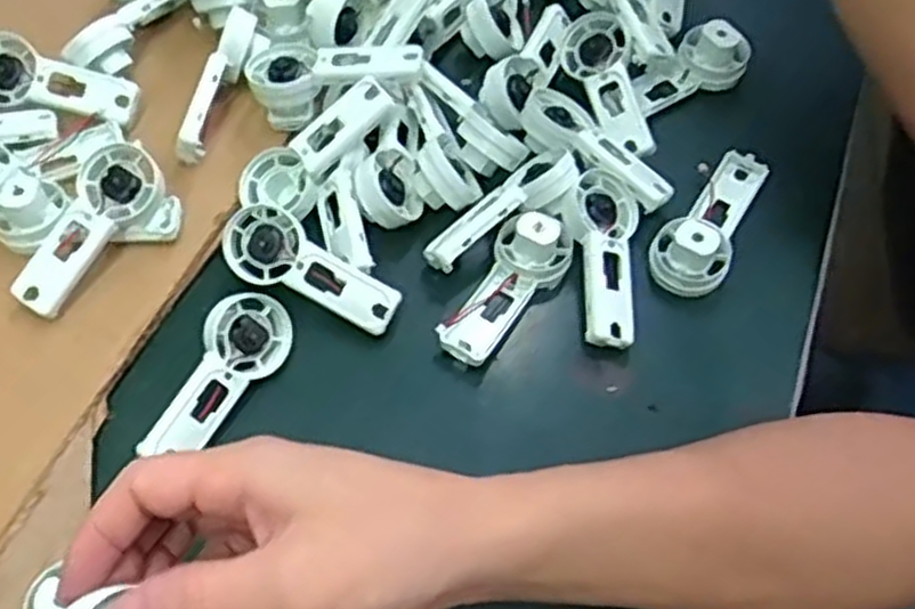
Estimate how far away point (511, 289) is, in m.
0.423
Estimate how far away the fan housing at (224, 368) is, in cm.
41.6
